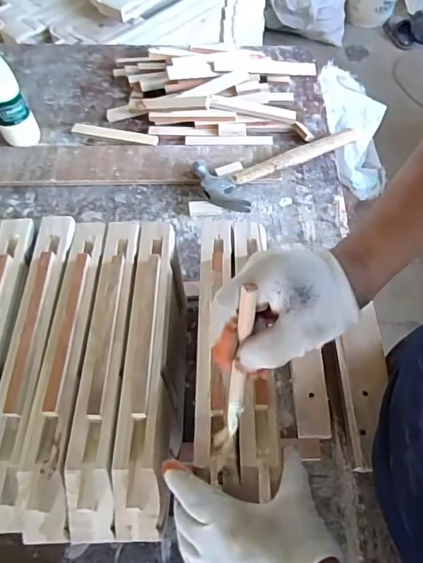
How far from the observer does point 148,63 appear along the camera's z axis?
0.925 metres

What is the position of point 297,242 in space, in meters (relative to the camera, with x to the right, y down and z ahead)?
(0.148, -0.068, 0.742)

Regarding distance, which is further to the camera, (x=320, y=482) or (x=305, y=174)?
(x=305, y=174)

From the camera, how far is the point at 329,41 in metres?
2.099

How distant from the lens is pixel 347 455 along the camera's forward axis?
22.70 inches

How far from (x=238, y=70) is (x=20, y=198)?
0.496 meters

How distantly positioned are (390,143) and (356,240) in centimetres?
180.9

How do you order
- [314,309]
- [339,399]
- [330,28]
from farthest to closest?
[330,28] → [339,399] → [314,309]

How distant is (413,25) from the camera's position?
2118 millimetres

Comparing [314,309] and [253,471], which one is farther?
[253,471]

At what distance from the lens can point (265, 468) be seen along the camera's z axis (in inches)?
15.23

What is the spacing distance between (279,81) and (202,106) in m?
0.225

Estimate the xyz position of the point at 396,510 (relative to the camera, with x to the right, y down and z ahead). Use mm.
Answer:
(163, 199, 391)

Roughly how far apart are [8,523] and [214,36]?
1517mm

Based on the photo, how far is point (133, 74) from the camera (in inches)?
36.02

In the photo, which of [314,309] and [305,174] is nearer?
[314,309]

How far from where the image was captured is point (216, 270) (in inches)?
18.91

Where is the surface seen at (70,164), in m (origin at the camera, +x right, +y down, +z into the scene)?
(-0.266, -0.224, 0.839)

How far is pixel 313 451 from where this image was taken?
580mm

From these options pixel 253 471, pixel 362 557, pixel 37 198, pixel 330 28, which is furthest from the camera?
pixel 330 28

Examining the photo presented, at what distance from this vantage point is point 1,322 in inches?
18.77

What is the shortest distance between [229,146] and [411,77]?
5.306 feet

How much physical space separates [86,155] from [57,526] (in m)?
0.637
